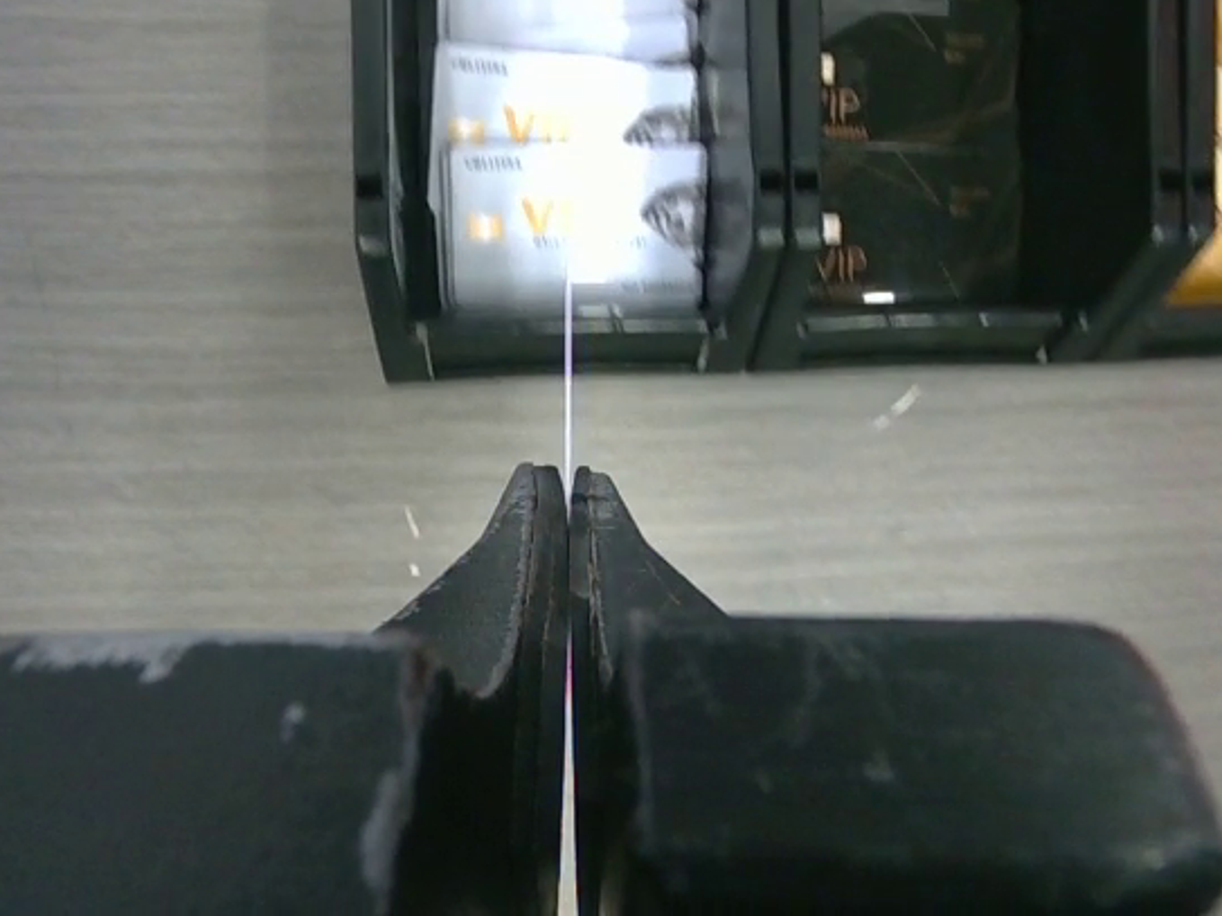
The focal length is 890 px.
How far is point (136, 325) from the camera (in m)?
0.313
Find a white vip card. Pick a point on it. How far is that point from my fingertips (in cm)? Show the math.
Where the fingertips would meet: pixel (565, 489), depth ≈ 14.9 cm
White vip card: pixel (541, 217), depth ≈ 29.8 cm
Ahead = object depth − fingertip depth = 29.8 − 14.9 = 14.9 cm
Right of the fingertips ≈ -1.1 cm
Down from the fingertips ≈ -7.3 cm
Total distance = √(ahead² + right² + down²) = √(14.9² + (-1.1)² + (-7.3)²) = 16.6 cm
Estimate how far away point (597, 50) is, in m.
0.298
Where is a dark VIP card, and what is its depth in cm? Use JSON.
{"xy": [914, 61], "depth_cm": 31.9}
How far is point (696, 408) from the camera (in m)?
0.329
